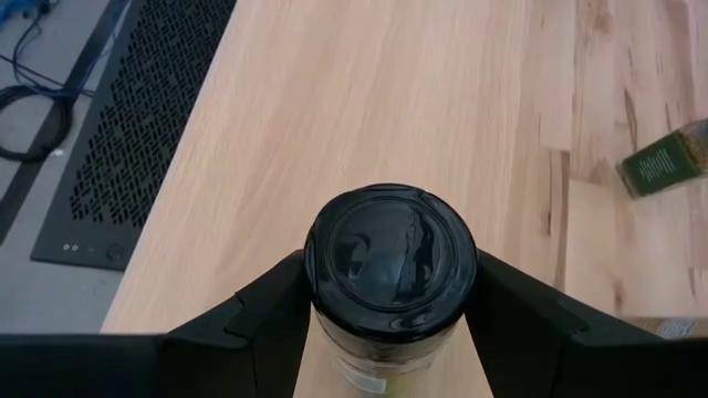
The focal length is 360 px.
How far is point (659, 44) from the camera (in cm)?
42.4
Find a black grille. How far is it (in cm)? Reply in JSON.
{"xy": [168, 42], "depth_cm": 63.6}
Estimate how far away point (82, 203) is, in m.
0.542
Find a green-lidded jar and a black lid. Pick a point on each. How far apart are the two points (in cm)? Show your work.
Green-lidded jar: pixel (669, 161), depth ≈ 31.1 cm
Black lid: pixel (392, 250), depth ≈ 8.8 cm
Difference in the image plane ≈ 27.0 cm
Depth difference = 31.1 − 8.8 = 22.3 cm
Distance = √(difference in the image plane² + depth difference²) = √(27.0² + 22.3²) = 35.0 cm
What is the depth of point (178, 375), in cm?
3.8
